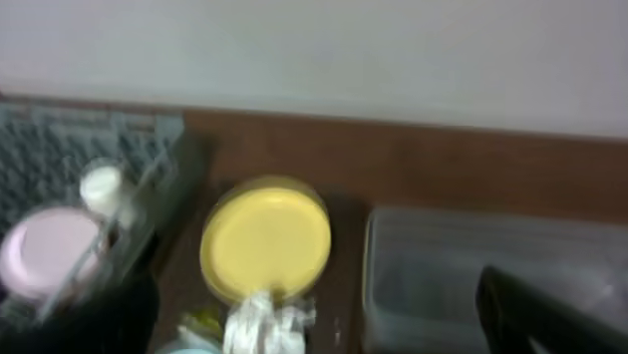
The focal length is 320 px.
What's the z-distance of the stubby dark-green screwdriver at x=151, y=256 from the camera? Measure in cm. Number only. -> no stubby dark-green screwdriver in view
So how far away from us is the point at x=223, y=68 in this picture? Measure in cm. Number only. -> 63
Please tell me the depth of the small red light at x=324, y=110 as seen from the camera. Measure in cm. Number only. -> not visible
At which pixel can you see the back wall, and how far away, in cm? -> x=314, y=48, 55 centimeters
How far away from the viewer does the point at x=418, y=219 sit? Measure in cm. Number only. -> 39
